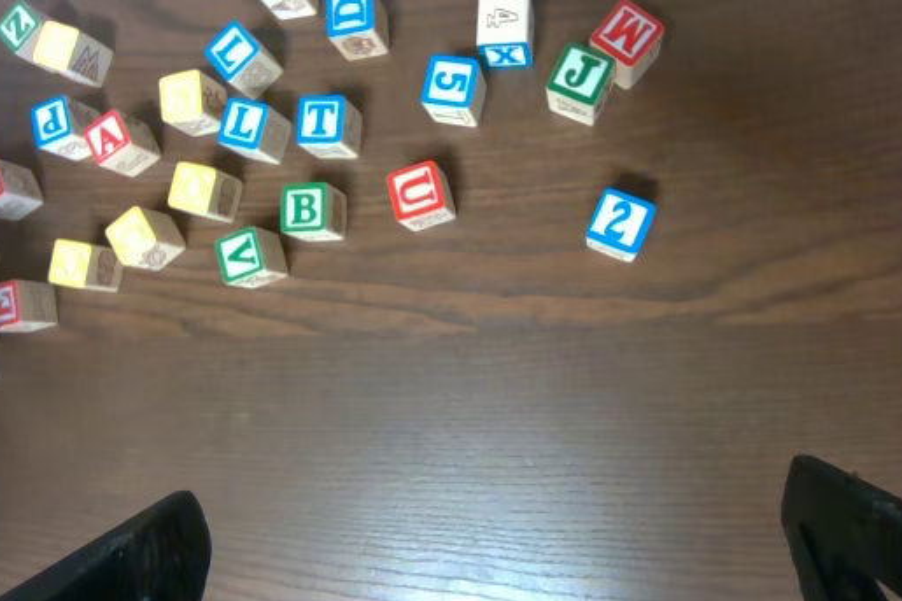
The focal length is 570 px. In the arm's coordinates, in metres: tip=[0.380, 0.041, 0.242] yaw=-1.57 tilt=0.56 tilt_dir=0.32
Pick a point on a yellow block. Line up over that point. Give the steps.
Yellow block: pixel (72, 253)
Going straight down, the gripper lands at: (555, 414)
Gap right in the image ≈ -0.318 m
Gap up in the image ≈ 0.101 m
Image right, in the arm's axes = (cos(yaw), sin(yaw)) = (cos(-1.57), sin(-1.57)) = (0.001, -1.000)
Image up, in the arm's axes = (-sin(yaw), cos(yaw)) = (1.000, 0.001)
Move = gap right * image right + gap up * image up = -0.318 * (0.001, -1.000) + 0.101 * (1.000, 0.001) = (0.101, 0.318) m
New position = tip + move = (0.380, 0.041) + (0.101, 0.318) = (0.481, 0.359) m
Length of the move = sqrt(0.101^2 + 0.318^2) = 0.334 m
Already lined up (within 0.02 m)? 0.334 >= 0.02, so no
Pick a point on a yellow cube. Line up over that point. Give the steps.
Yellow cube: pixel (205, 193)
Going straight down, the gripper lands at: (555, 414)
Gap right in the image ≈ -0.218 m
Gap up in the image ≈ 0.136 m
Image right, in the arm's axes = (cos(yaw), sin(yaw)) = (cos(-1.57), sin(-1.57)) = (0.001, -1.000)
Image up, in the arm's axes = (-sin(yaw), cos(yaw)) = (1.000, 0.001)
Move = gap right * image right + gap up * image up = -0.218 * (0.001, -1.000) + 0.136 * (1.000, 0.001) = (0.136, 0.218) m
New position = tip + move = (0.380, 0.041) + (0.136, 0.218) = (0.516, 0.259) m
Length of the move = sqrt(0.136^2 + 0.218^2) = 0.257 m
Already lined up (within 0.02 m)? 0.257 >= 0.02, so no
